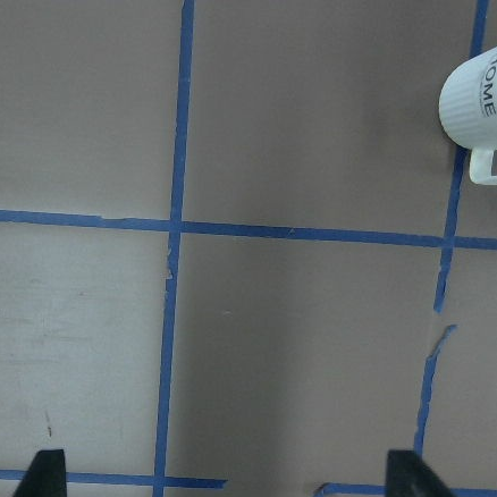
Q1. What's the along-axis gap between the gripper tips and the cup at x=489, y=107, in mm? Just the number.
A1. 232

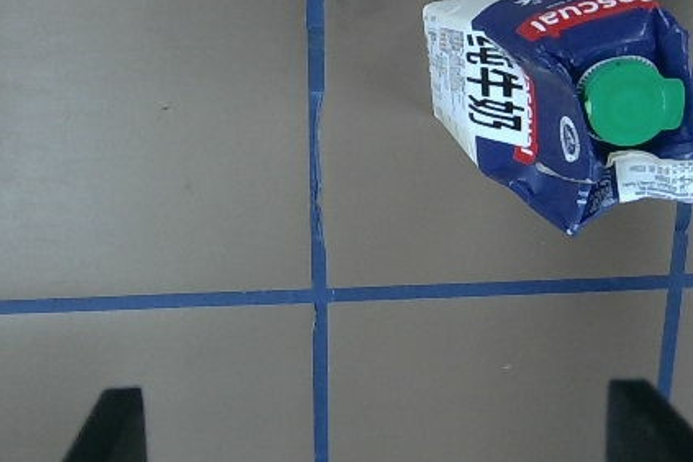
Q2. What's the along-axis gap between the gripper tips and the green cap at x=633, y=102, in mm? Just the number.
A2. 124

